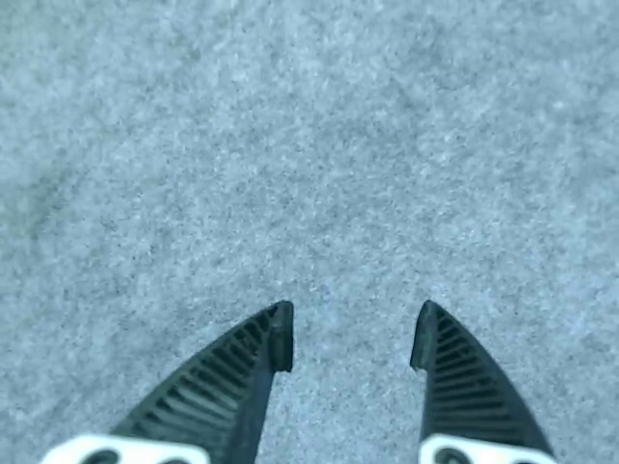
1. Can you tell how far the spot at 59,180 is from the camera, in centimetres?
17.5
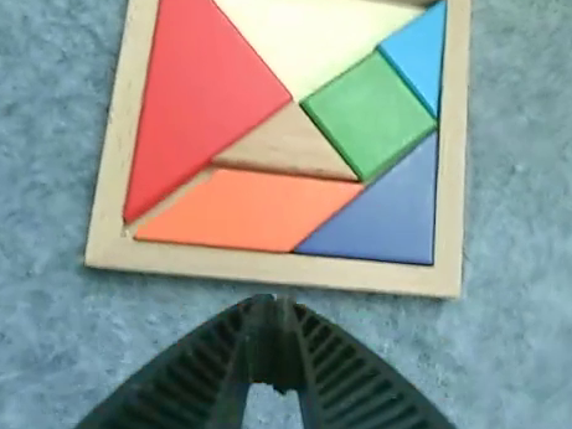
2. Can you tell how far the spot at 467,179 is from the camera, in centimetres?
20.6
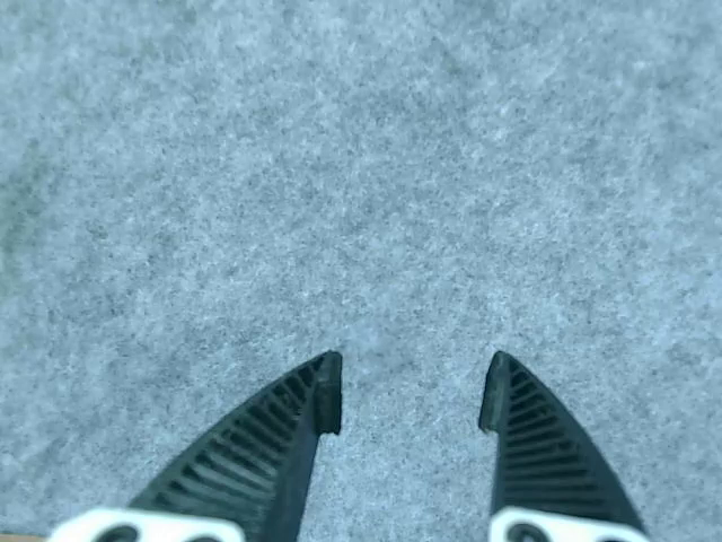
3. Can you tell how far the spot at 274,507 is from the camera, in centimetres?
7.9
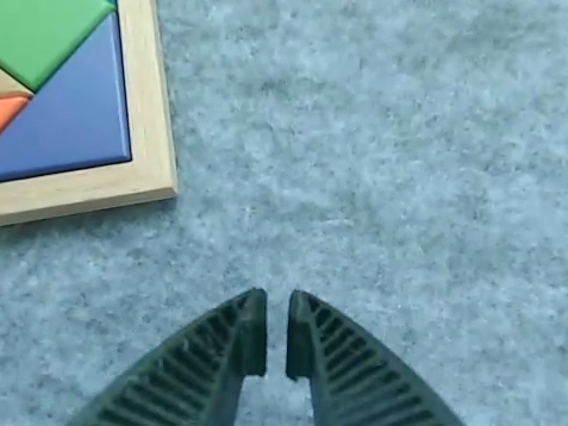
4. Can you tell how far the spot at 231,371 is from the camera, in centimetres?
10.3
